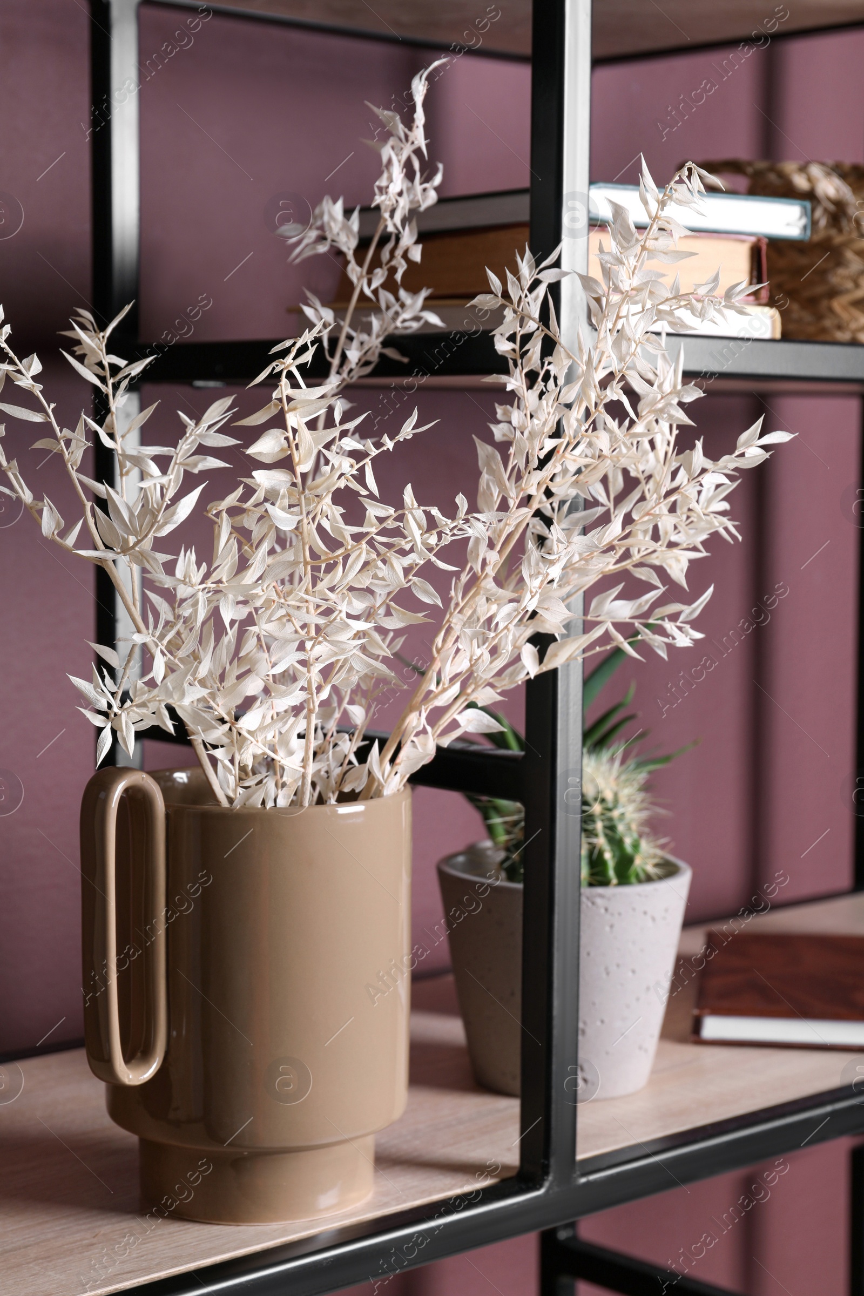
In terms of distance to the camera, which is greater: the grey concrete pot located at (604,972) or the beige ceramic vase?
grey concrete pot
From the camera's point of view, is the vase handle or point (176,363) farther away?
point (176,363)
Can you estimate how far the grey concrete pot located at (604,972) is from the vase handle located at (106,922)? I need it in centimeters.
31.7
